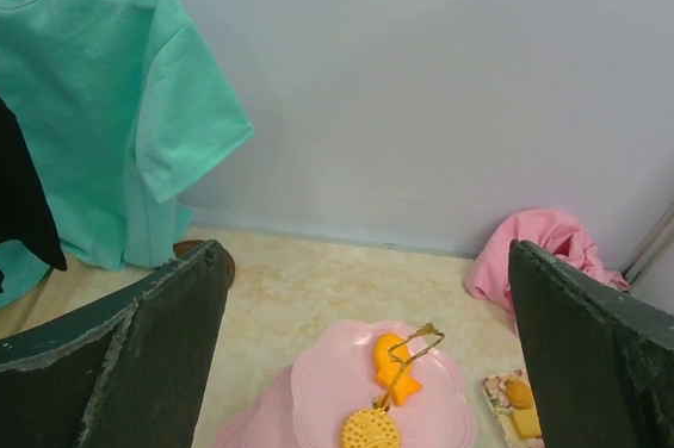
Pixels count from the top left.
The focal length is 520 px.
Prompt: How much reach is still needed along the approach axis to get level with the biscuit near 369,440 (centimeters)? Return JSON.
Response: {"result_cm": 2.3}

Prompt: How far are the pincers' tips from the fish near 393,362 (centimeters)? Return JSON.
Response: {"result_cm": 31.9}

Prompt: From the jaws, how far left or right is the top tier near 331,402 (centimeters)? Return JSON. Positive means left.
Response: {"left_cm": 2.9}

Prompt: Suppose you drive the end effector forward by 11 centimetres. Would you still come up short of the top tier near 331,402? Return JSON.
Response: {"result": false}

